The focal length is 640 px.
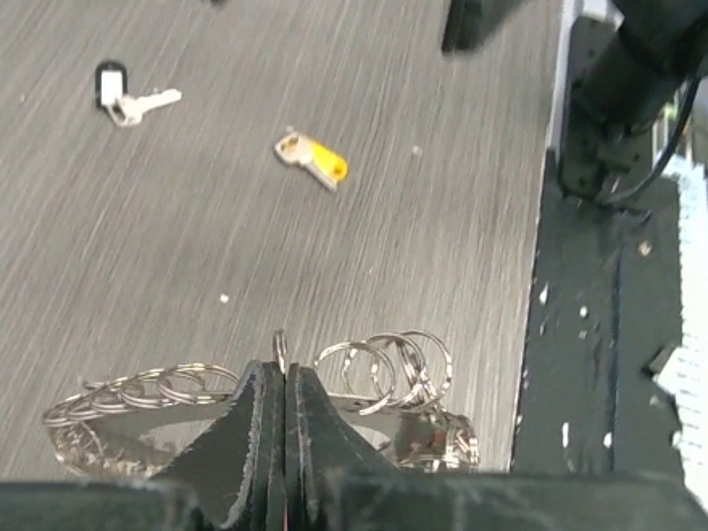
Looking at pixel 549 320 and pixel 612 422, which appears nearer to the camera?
pixel 612 422

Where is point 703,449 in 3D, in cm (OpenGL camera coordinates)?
(21.4, -11.3, -40.0)

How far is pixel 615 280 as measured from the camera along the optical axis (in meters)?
0.452

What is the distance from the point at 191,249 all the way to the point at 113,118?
0.377ft

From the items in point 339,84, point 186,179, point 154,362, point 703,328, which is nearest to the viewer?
point 154,362

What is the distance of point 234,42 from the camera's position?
1.600 ft

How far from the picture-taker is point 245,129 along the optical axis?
0.449 meters

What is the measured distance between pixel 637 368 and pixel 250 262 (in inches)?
10.10

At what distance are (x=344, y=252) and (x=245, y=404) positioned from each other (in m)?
0.308

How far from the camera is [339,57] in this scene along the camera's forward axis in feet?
1.649

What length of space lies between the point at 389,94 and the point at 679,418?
0.983 ft

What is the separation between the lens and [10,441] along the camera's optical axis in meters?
0.314

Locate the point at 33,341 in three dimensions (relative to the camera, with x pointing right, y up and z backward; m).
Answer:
(-0.182, -0.043, -0.343)

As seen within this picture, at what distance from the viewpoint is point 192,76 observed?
0.463 meters

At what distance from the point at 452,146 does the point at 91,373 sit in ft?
0.983

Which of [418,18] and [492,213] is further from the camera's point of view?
[418,18]

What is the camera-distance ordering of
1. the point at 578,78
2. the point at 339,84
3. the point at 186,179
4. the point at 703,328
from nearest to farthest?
the point at 186,179
the point at 703,328
the point at 339,84
the point at 578,78

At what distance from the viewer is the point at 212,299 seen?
0.379m

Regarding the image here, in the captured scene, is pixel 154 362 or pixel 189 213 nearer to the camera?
pixel 154 362

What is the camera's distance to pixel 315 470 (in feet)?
0.266

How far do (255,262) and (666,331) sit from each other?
0.908ft

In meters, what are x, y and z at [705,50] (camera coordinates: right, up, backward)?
(0.218, 0.133, -0.419)

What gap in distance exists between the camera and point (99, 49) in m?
0.457
